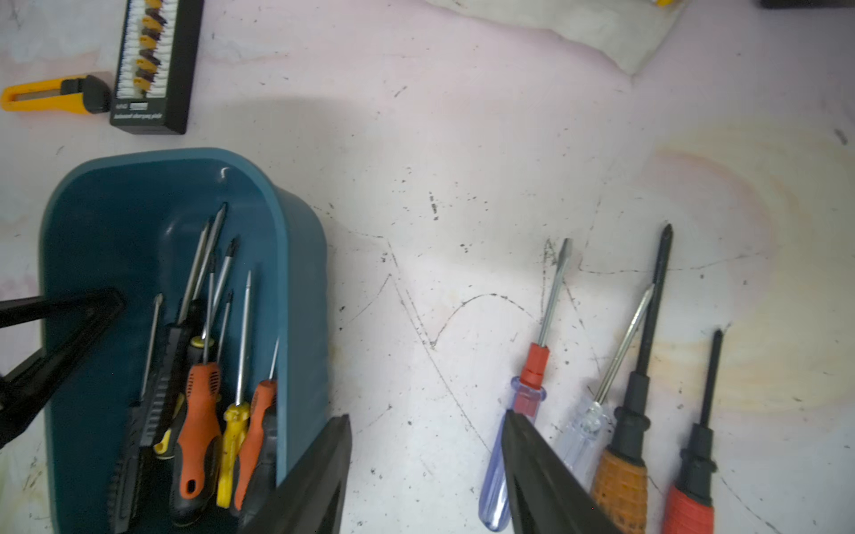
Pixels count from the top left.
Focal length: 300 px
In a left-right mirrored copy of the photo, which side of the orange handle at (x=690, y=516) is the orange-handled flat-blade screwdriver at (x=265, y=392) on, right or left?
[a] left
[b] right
[b] right
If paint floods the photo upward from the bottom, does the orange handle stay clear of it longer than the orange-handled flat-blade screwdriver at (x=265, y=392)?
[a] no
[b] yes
[a] no
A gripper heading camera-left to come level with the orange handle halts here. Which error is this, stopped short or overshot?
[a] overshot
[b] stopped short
[a] overshot
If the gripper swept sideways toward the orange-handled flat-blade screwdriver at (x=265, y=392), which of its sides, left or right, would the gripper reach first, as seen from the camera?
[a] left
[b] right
[b] right
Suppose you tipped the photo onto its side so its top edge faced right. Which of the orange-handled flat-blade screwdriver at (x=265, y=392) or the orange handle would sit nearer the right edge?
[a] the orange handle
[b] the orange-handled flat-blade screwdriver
[b] the orange-handled flat-blade screwdriver
